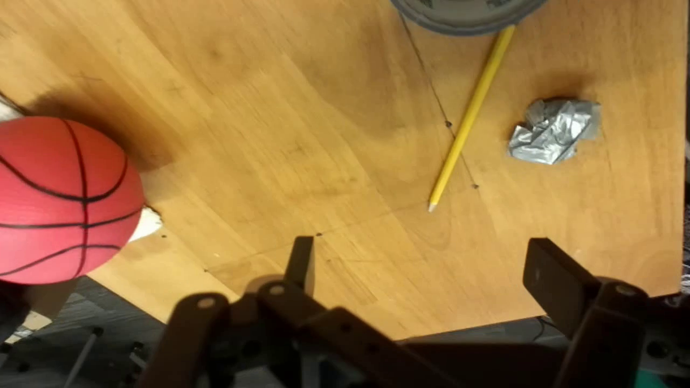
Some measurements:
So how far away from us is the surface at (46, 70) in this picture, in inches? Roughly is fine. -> 11 inches
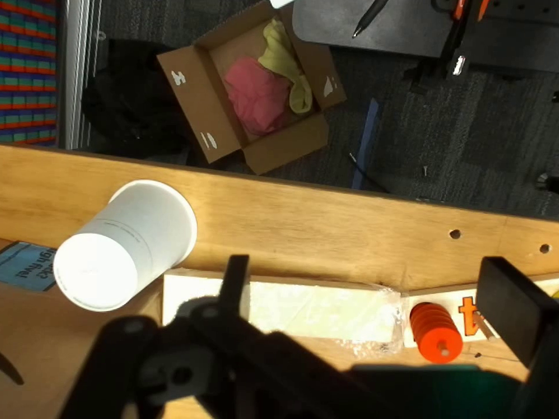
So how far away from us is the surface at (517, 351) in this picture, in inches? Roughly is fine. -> 5 inches
